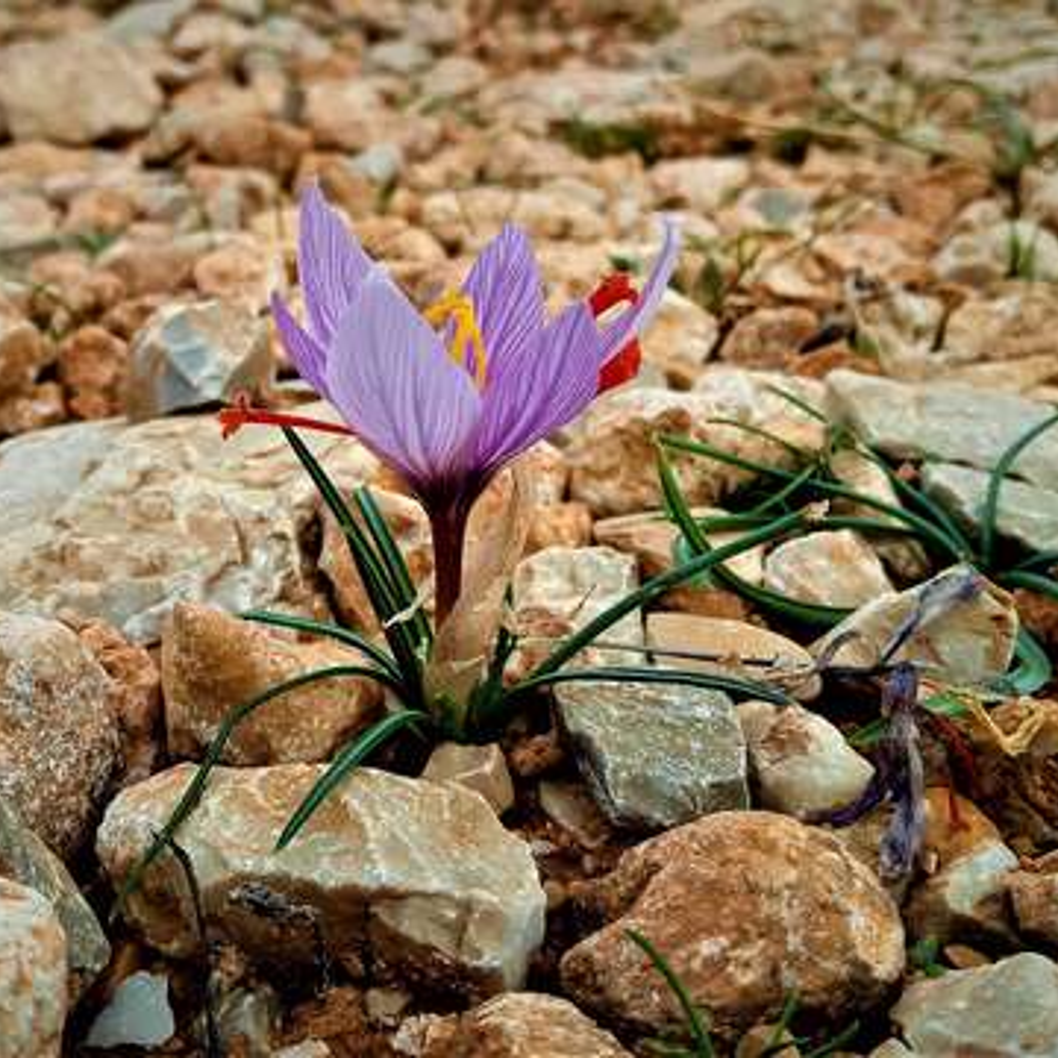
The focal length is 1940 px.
**Question:** What's nearer the camera in this picture, the large rounded stone located at (339,877) or the beige rock located at (107,533)?
**Answer:** large rounded stone

**Question:** What's nearer the camera in this picture, pixel (586,521) or the narrow green leaf located at (659,592)?
**Answer:** narrow green leaf located at (659,592)

**Question:** What's nearer the camera in this picture, pixel (310,586) or the purple crocus flower located at (448,362)?
**Answer:** purple crocus flower located at (448,362)

**Question:** What's nearer the camera in this picture, pixel (133,686) or pixel (827,312)?
**Answer:** pixel (133,686)

**Question:** need distance the purple crocus flower located at (448,362) to the large rounded stone located at (339,877)
I need it in m. Leave out the unit.
**Answer:** 0.081

**Question:** what's the real distance the narrow green leaf located at (659,592) to the beige rock located at (107,533)
I need it in m. Leave out the unit.
**Answer:** 0.132

**Question:** Tell me the distance between pixel (827,312) and pixel (133,686). I need it in m. Leave out the unit.
**Answer:** 0.258

